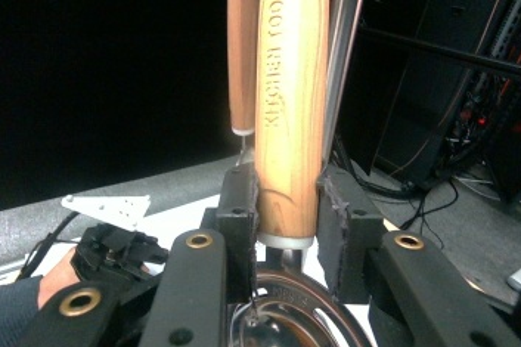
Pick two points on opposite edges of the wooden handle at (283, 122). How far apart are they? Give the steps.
Actual span ≈ 2.0 cm
Opposite edges: (255, 122), (321, 124)
Span in pixels = √((321 - 255)² + (124 - 122)²) = 66 px
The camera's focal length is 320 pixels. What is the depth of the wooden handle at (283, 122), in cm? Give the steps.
Distance from the camera = focal length × actual span / span in pixels = 320 × 2.0 / 66 = 9.7 cm
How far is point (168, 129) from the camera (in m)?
1.47
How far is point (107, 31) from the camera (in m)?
1.14
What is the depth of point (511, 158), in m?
1.57
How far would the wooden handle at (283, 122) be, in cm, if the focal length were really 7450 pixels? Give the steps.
Distance from the camera = focal length × actual span / span in pixels = 7450 × 2.0 / 66 = 225.8 cm
